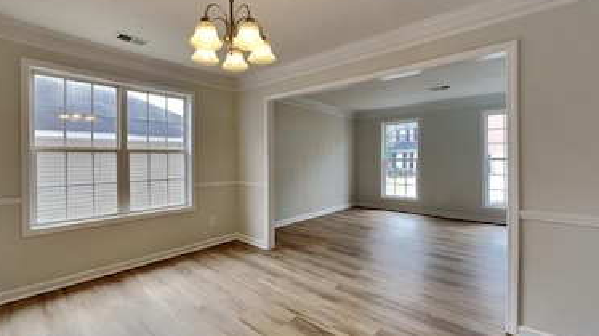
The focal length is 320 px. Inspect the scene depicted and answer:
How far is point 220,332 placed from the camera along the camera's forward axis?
2.29 metres

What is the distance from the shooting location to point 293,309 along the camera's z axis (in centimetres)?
267

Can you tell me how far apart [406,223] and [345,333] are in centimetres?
423

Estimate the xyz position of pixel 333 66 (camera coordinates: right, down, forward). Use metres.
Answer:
(0.33, -1.12, 3.54)

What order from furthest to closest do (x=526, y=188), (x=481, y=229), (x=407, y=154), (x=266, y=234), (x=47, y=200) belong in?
(x=407, y=154)
(x=481, y=229)
(x=266, y=234)
(x=47, y=200)
(x=526, y=188)

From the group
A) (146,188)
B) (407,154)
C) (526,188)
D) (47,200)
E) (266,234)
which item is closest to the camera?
(526,188)

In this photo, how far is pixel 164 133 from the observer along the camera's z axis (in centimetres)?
384

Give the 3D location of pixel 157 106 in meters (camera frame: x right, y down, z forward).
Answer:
(-1.78, -0.76, 3.75)

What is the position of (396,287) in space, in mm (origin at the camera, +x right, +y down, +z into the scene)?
(882, 1134, 3200)

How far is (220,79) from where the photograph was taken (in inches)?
170

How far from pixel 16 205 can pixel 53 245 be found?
50 centimetres

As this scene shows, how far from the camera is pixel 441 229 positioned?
5784 mm

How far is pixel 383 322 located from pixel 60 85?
3.59m

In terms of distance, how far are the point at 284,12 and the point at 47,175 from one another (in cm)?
265

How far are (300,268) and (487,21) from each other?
2870mm

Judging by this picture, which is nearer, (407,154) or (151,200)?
(151,200)

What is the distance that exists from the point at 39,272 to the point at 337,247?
3419 mm

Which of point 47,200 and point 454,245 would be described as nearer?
point 47,200

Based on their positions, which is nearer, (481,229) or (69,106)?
(69,106)

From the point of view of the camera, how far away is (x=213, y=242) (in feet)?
14.4

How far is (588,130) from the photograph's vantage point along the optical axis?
215 centimetres

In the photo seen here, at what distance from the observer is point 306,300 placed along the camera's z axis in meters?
2.86

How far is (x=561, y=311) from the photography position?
89.8 inches
